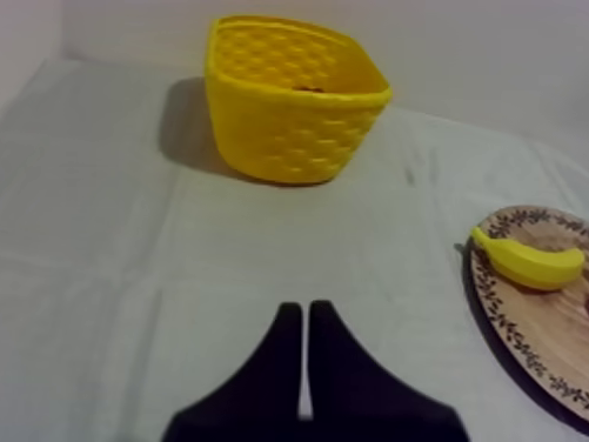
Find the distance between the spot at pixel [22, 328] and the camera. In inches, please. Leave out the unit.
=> 11.3
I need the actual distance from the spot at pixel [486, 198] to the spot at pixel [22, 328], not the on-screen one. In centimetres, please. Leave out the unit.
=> 52.6
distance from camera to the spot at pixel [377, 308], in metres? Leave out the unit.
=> 0.374
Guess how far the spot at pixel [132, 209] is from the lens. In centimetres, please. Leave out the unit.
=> 40.7
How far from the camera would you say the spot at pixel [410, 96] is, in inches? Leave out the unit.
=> 26.9
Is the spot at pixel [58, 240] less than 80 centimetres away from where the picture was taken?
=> yes
